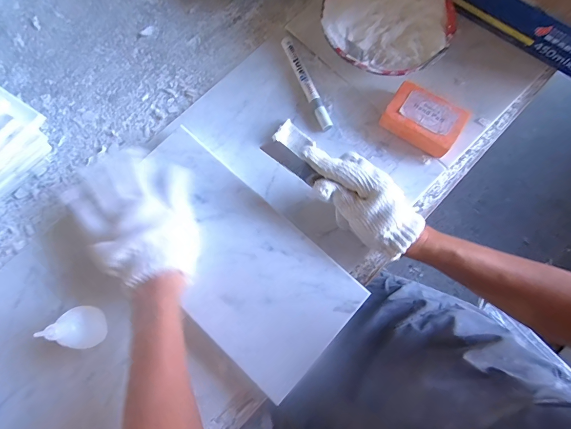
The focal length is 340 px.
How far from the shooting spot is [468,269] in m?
0.360

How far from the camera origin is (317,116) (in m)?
0.441

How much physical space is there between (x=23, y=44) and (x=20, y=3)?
75 mm

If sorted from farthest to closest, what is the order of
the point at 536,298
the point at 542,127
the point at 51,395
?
the point at 542,127
the point at 51,395
the point at 536,298

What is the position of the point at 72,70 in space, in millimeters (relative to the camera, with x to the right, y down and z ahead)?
(-309, -208, 487)

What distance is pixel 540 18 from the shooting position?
416mm

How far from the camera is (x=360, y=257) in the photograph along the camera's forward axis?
419 mm

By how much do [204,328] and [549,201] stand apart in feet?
4.850

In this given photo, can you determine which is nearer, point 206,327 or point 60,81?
point 206,327

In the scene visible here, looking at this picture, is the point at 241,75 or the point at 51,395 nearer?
the point at 51,395

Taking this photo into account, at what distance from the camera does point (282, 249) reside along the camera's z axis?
1.255ft

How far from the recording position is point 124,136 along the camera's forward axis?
458mm

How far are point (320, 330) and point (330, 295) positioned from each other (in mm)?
38

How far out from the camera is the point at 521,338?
422 mm

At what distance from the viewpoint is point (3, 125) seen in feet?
1.336

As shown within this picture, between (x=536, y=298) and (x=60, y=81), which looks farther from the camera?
(x=60, y=81)

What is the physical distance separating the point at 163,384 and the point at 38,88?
0.458m

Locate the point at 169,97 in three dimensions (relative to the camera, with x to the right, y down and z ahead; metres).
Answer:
(-0.164, -0.165, 0.473)

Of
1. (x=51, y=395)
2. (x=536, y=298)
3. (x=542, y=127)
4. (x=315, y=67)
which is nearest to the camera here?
(x=536, y=298)

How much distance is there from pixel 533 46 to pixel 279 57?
0.344 meters

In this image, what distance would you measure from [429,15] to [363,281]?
0.347m

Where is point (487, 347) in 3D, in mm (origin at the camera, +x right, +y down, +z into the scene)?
(247, 163, 411)

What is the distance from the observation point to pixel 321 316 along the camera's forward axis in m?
0.367
